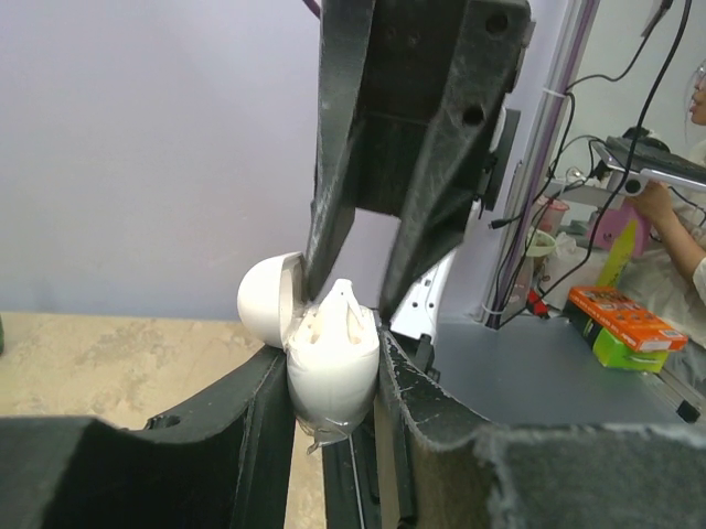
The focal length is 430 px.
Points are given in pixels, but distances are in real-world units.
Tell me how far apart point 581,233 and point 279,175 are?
651 millimetres

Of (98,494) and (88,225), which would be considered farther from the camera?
(88,225)

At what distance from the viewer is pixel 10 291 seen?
2.325 feet

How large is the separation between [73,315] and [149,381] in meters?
0.219

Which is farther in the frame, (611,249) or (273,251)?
(611,249)

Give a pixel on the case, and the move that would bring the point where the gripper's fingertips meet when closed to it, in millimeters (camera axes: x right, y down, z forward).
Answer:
(332, 386), offset (2, 4, -46)

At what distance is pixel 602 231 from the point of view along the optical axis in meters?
0.867

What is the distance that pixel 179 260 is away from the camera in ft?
2.361

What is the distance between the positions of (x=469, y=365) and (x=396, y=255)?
1.942ft

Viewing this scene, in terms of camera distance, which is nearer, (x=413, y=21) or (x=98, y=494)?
(x=98, y=494)

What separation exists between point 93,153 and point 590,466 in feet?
2.469

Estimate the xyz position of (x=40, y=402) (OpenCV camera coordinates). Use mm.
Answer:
(-390, 164, 518)

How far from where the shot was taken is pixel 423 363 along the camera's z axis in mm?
444

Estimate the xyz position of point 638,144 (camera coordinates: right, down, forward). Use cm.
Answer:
(37.1, -16.4, 56.7)

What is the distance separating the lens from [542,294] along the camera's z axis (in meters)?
0.889

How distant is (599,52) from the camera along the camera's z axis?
679mm

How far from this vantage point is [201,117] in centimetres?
62.9

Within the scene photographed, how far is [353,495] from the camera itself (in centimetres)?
46.8
